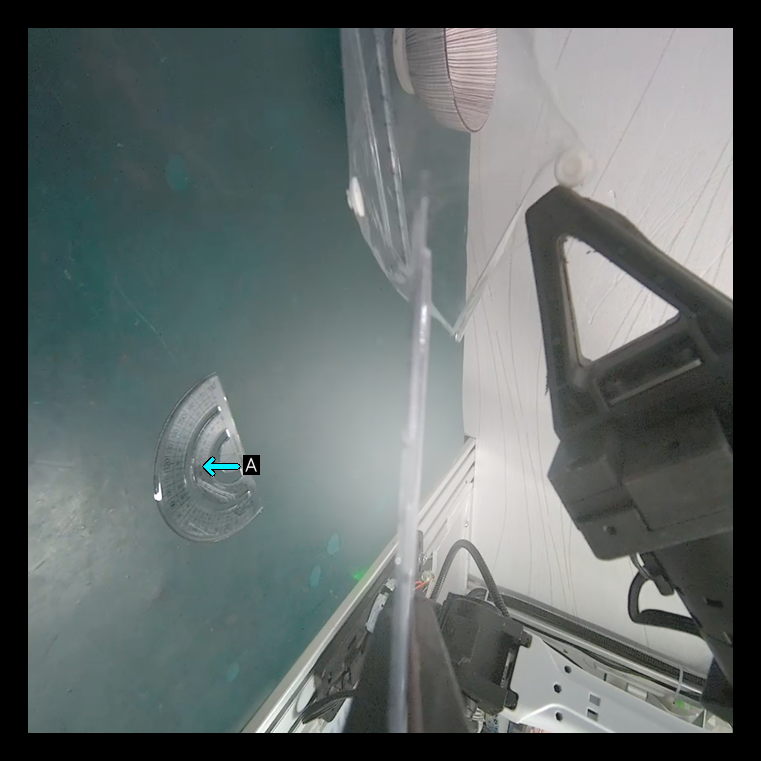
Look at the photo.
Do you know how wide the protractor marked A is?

52 millimetres.

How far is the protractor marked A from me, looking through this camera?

237 millimetres.

